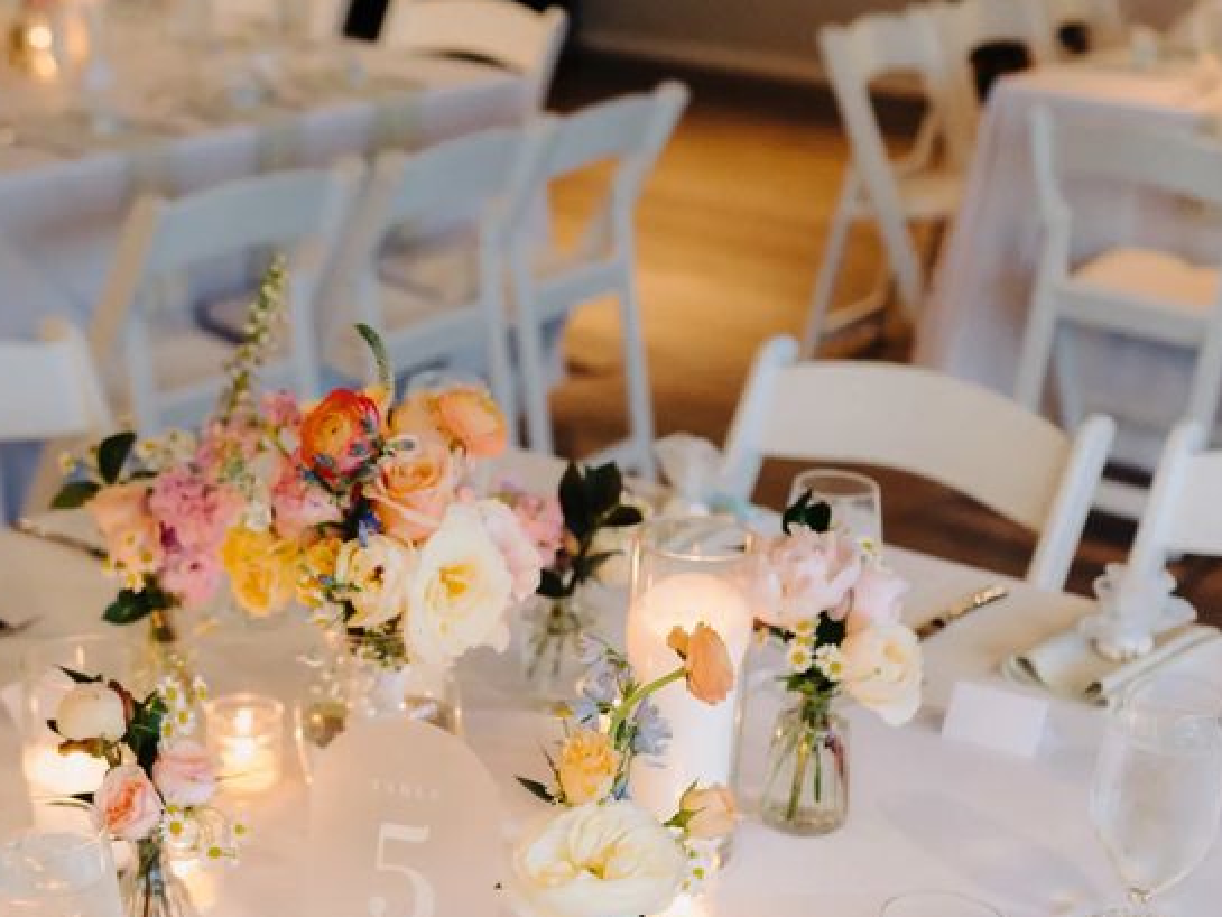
the floral arrangement in vase at (615, 835) distance to camera: 1.33 m.
real distance the floral arrangement in vase at (615, 835) to the table number card at (404, 853): 0.24 m.
distance from camera to the folded napkin at (1095, 667): 1.93 m.
